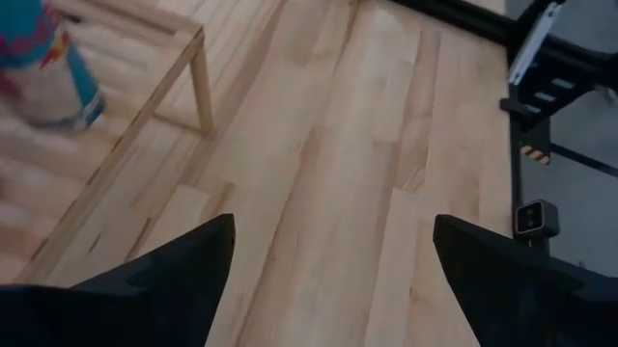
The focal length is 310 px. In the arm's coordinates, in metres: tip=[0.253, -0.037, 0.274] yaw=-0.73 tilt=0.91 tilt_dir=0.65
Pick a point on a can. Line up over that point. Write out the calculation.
Can: pixel (50, 92)
Spot straight below the gripper: (260, 321)
Error right in the image: about -0.153 m
Error up in the image: about 0.097 m
Image right, in the arm's axes = (cos(yaw), sin(yaw)) = (cos(-0.73), sin(-0.73)) = (0.745, -0.667)
Image up, in the arm's axes = (-sin(yaw), cos(yaw)) = (0.667, 0.745)
Move = error right * image right + error up * image up = -0.153 * (0.745, -0.667) + 0.097 * (0.667, 0.745) = (-0.049, 0.174) m
Goal = tip + move = (0.253, -0.037) + (-0.049, 0.174) = (0.204, 0.137) m
Length of the move = sqrt((-0.049)^2 + 0.174^2) = 0.181 m
Lined up already (within 0.02 m)? 0.181 >= 0.02, so no
